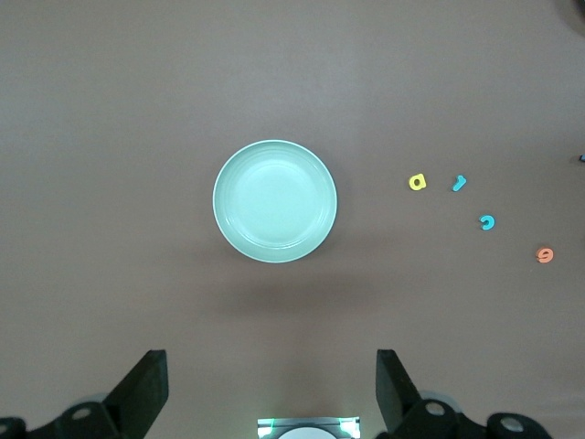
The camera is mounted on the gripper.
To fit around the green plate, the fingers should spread 19.6 centimeters.
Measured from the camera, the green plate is 58.5 centimeters away.
